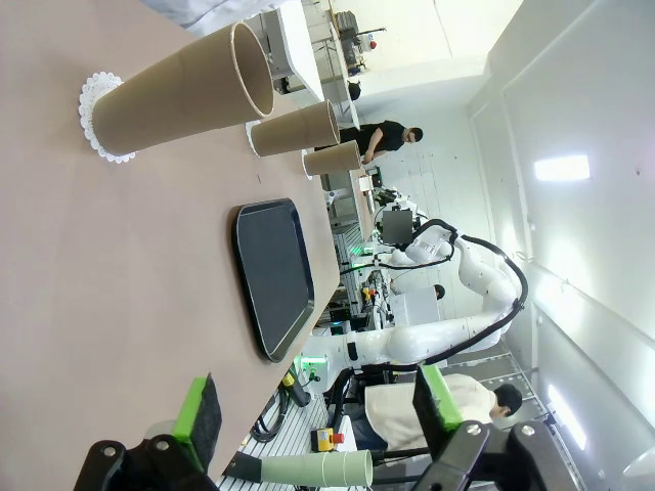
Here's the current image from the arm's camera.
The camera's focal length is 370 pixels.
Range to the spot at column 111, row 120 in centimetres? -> 27.7
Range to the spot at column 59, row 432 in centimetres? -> 20.1
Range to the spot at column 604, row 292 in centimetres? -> 240.2
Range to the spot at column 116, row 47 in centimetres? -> 30.8
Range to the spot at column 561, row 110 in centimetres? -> 248.5
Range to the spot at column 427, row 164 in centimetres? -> 463.8
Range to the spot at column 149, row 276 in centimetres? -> 35.0
